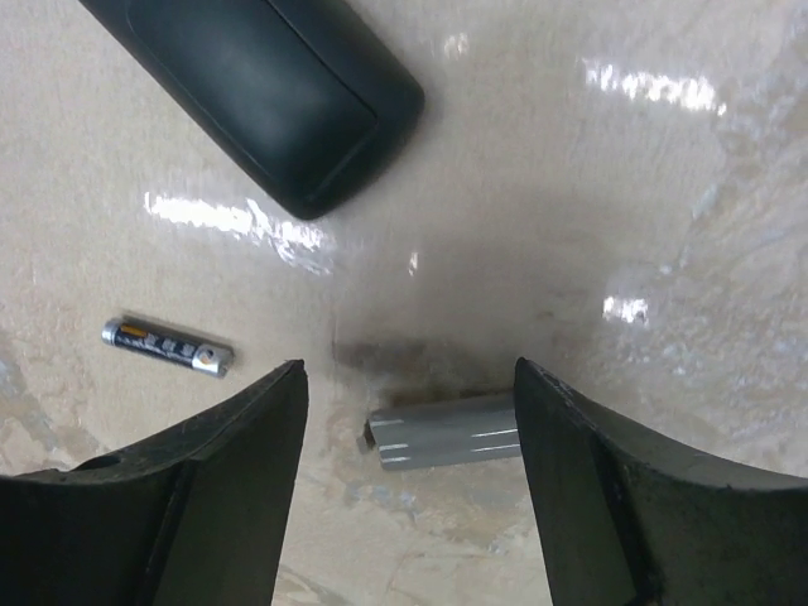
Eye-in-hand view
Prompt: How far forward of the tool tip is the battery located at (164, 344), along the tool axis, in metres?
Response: 0.013 m

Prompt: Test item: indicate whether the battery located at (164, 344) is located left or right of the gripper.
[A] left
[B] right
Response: A

